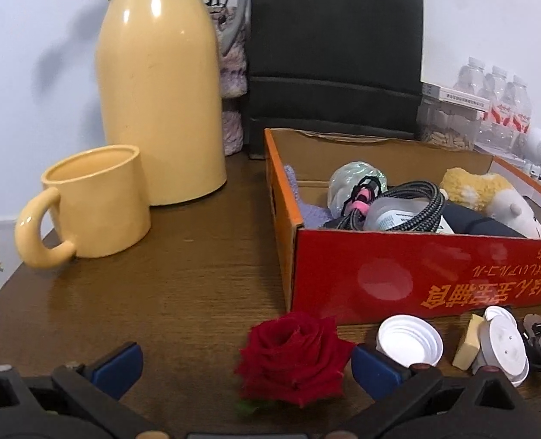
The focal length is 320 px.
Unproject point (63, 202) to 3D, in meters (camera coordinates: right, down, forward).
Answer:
(-0.165, -0.020, 0.221)

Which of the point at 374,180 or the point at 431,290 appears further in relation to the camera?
the point at 374,180

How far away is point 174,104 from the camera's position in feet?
0.97

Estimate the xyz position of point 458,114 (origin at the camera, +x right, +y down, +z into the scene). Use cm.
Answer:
(29.4, -17.5, 42.5)

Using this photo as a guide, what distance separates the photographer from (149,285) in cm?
22.4

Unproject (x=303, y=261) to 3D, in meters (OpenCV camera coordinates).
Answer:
(0.017, 0.021, 0.163)

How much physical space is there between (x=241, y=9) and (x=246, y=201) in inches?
11.57

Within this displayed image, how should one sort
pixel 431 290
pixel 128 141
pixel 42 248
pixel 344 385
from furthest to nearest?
1. pixel 128 141
2. pixel 42 248
3. pixel 431 290
4. pixel 344 385

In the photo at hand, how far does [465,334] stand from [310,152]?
26.2cm

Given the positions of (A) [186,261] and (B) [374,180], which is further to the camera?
(B) [374,180]

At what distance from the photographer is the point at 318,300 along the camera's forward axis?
0.582 ft

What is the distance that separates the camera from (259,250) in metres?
0.27

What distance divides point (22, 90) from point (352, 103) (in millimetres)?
670

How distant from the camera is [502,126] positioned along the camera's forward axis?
49.6 cm

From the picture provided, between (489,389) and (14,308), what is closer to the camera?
(489,389)

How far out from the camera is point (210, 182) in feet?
1.17

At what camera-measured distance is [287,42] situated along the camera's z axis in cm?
41.4

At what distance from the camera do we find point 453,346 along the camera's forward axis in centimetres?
17.5

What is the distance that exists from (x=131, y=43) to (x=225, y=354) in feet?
0.94

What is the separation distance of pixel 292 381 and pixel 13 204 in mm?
845

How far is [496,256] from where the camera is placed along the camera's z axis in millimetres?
169

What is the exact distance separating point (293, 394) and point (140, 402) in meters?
0.08

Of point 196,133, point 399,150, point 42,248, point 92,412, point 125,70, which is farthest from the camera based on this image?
point 399,150
